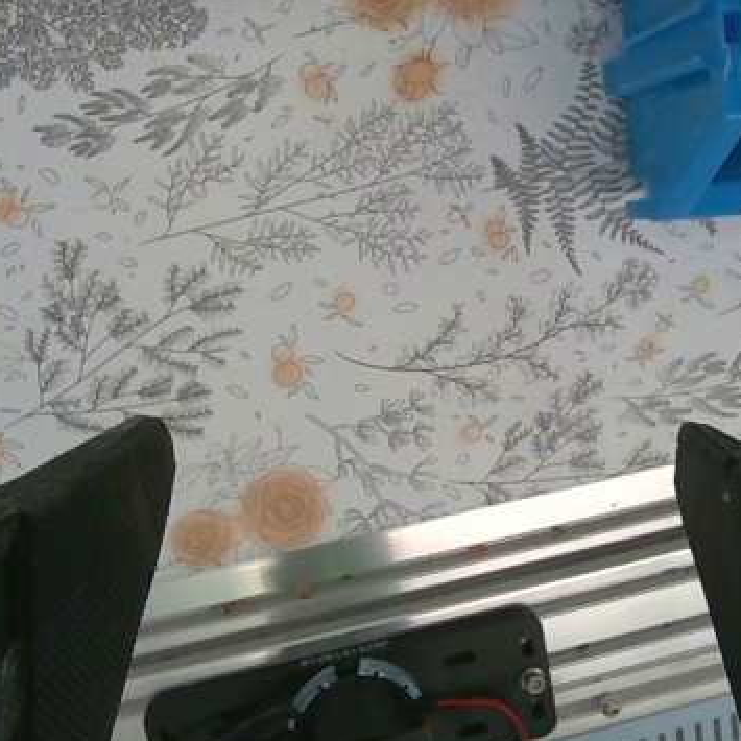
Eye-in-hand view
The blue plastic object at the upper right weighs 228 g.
### In which lateral direction, left or right, does the near-edge rail at (589, 541) sit relative to the gripper?
right

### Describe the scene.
A pale surface printed with grey leafy sprigs and orange flowers fills most of the view, with part of a blue plastic object at the upper right. Silvery metal rails run along the lower edge, with a black device bolted onto them. Two dark gripper fingers reach in from the left and right sides.

### Approach-axis distance from fingertips to the near-edge rail at (589, 541), please.
0.110 metres

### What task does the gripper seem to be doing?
No clear task; its open fingers hold nothing.

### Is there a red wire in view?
Yes, there is.

### how far is the hand from the bin at (683, 61) at the finger tips
0.214 metres

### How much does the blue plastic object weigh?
The blue plastic object weighs 228 g.

